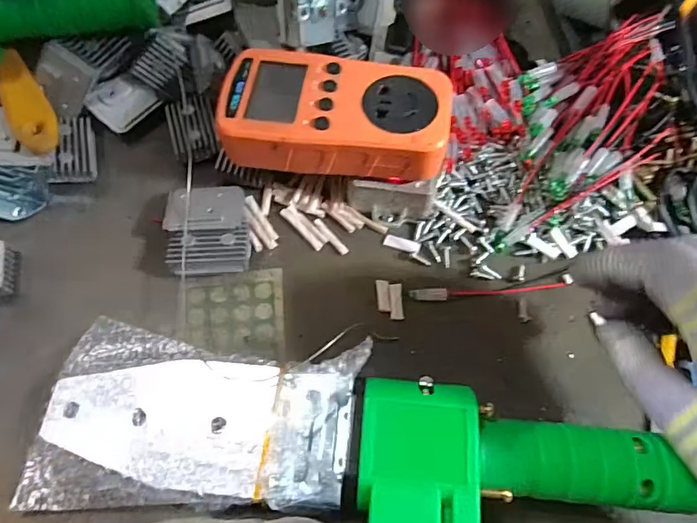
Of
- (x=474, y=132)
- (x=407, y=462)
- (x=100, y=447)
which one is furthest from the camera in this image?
(x=474, y=132)

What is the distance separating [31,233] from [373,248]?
21.3 cm

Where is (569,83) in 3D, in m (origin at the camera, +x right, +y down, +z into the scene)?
(0.146, -0.117, 0.317)

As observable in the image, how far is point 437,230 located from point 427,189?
0.101ft

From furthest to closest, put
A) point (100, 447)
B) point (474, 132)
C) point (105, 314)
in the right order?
1. point (474, 132)
2. point (105, 314)
3. point (100, 447)

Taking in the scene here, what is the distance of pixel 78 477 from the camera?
0.760 ft

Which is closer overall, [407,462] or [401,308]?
[407,462]

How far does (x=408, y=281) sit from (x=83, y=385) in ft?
0.60

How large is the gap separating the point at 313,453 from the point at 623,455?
13.7 cm

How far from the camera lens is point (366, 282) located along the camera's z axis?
0.958 feet

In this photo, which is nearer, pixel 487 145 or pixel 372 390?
pixel 372 390

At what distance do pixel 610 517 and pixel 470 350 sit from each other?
10.5cm

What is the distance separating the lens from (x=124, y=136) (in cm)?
32.9

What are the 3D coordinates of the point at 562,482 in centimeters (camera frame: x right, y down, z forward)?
(9.2, 9.5, 21.1)

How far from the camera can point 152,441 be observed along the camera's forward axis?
227 millimetres

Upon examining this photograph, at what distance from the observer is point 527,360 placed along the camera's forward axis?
0.28 m

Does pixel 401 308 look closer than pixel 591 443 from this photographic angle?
No

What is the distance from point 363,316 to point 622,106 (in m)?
0.22

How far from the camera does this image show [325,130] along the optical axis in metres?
0.26

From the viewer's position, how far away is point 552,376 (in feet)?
0.91

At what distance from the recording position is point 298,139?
25.9 centimetres

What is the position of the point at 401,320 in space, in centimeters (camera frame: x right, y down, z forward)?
(3.1, 3.4, 28.4)

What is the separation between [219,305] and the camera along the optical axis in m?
0.29
